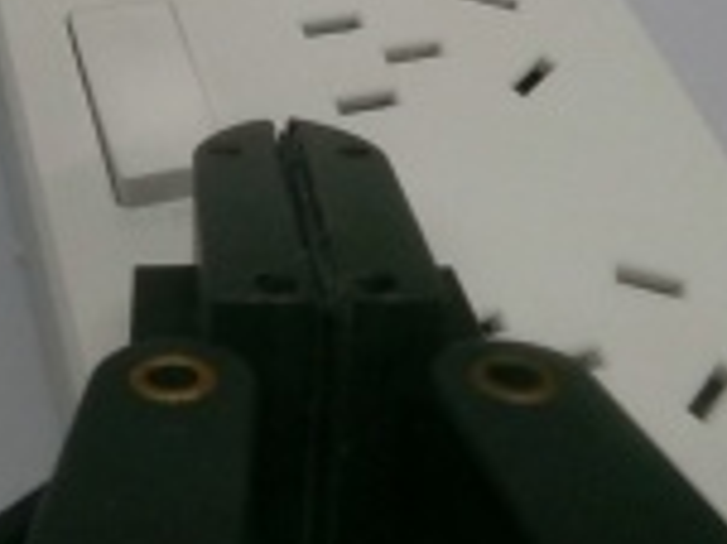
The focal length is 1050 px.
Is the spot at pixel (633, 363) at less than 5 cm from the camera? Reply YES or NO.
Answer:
NO
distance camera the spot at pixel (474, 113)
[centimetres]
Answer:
The spot at pixel (474, 113) sits about 13.4 cm away.
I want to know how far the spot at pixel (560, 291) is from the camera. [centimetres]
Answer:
Looks like 12.4 cm.
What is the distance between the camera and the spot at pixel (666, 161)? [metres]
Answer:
0.138 m, roughly.
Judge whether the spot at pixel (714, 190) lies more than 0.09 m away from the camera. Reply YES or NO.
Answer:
YES
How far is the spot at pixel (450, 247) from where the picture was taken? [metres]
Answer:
The camera is 0.123 m from the spot at pixel (450, 247).
